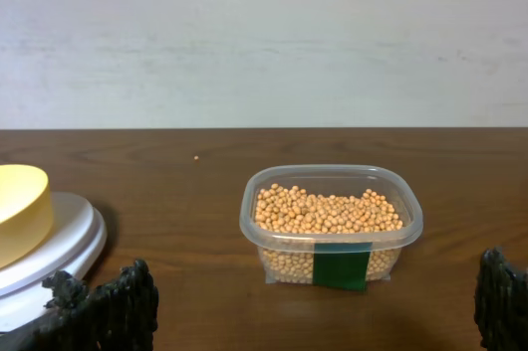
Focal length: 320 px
### If this photo were printed on thin paper and viewed from the front, which side would the pale yellow bowl at (22,203) be on, left or right?
left

### If you stood opposite the camera facing the lens, which side is the pale yellow bowl at (22,203) on, right or left?
right

